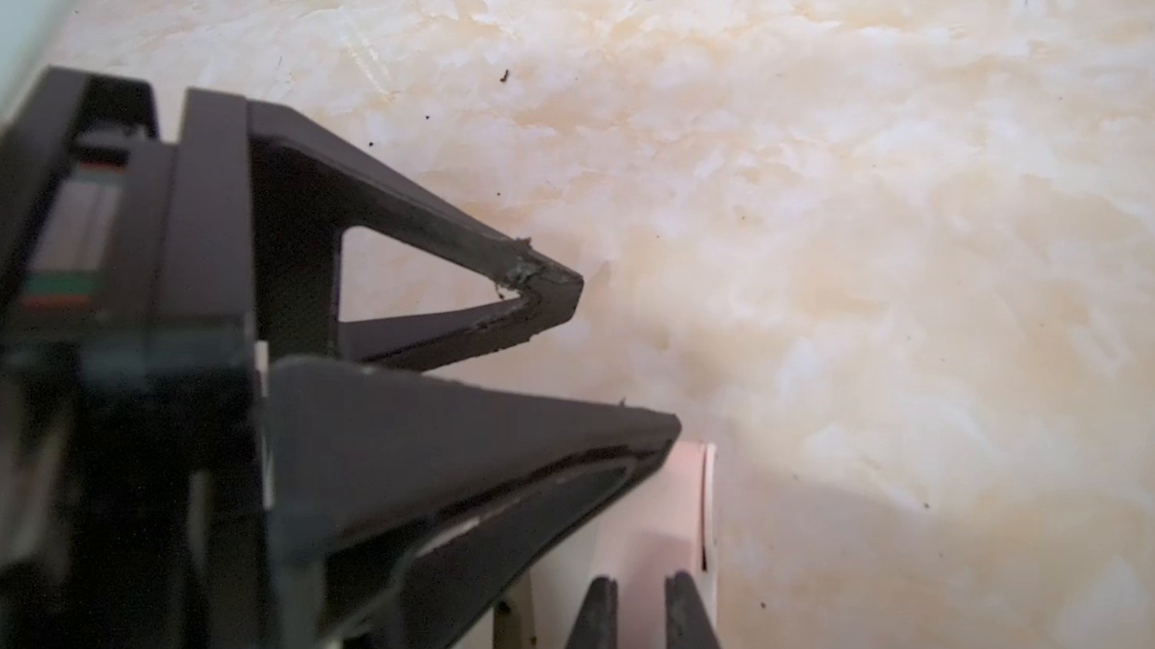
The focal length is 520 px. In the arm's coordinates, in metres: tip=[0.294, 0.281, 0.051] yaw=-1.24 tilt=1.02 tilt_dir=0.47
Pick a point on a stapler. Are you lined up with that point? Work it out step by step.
Stapler: at (682, 494)
Spot straight below the gripper: (635, 605)
Gap right in the picture ≈ 0.007 m
Gap up in the picture ≈ 0.022 m
Picture right, in the arm's axes = (cos(yaw), sin(yaw)) = (cos(-1.24), sin(-1.24)) = (0.325, -0.946)
Picture up, in the arm's axes = (-sin(yaw), cos(yaw)) = (0.946, 0.325)
Move = gap right × picture right + gap up × picture up = 0.007 × (0.325, -0.946) + 0.022 × (0.946, 0.325) = (0.023, 0.001) m
Goal = tip + move = (0.294, 0.281) + (0.023, 0.001) = (0.317, 0.282) m
Length of the move = √(0.023² + 0.001²) = 0.023 m
Lined up (within 0.02 m)? 0.023 ≥ 0.02, so no
